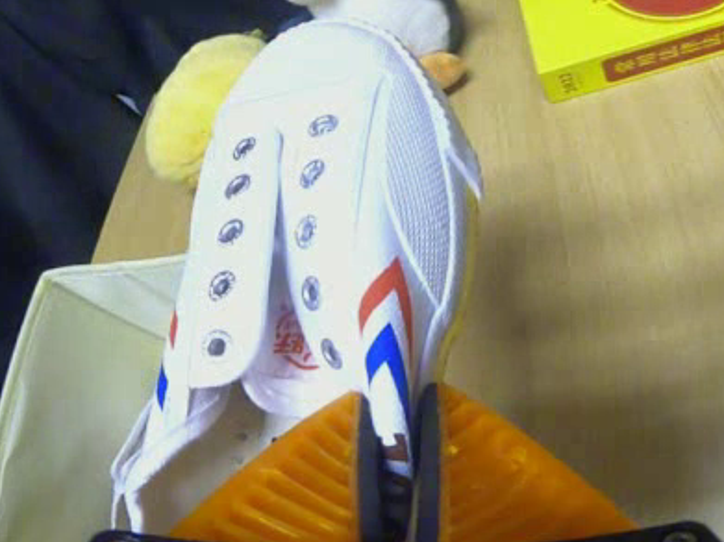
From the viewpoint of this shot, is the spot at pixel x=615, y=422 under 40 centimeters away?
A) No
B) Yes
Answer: B)
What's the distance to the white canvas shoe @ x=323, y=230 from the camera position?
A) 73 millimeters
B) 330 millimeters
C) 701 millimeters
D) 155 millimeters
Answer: D)
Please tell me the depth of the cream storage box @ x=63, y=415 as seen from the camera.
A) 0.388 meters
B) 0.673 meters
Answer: A)
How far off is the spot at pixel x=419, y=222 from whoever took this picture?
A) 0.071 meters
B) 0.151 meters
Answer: B)
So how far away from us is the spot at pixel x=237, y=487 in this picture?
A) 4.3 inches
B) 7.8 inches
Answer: A)
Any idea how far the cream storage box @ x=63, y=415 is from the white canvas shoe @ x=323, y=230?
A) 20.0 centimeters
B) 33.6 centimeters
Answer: B)
